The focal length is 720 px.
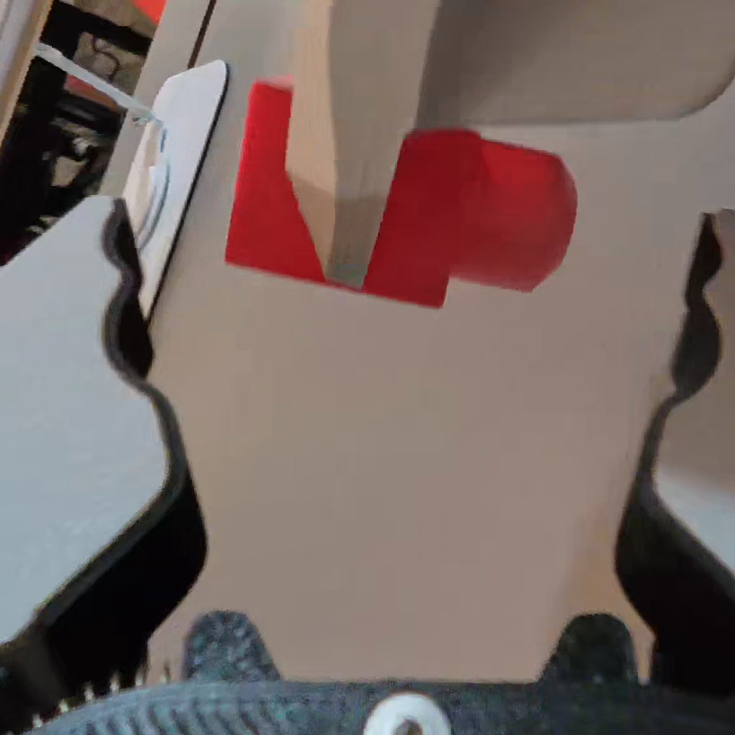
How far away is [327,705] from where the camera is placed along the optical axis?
57mm

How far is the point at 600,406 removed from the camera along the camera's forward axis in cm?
19.0

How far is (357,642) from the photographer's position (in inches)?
10.00

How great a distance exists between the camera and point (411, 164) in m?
0.113

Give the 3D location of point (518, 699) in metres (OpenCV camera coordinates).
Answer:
(0.011, 0.023, 0.056)

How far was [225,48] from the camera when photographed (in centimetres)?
50.7

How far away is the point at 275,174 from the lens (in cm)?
11.5

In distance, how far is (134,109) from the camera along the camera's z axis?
54.5 cm

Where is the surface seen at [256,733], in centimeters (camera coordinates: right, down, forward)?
(-0.7, 2.4, 5.6)

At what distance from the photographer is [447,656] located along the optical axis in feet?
0.722

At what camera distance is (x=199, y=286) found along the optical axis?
442 millimetres
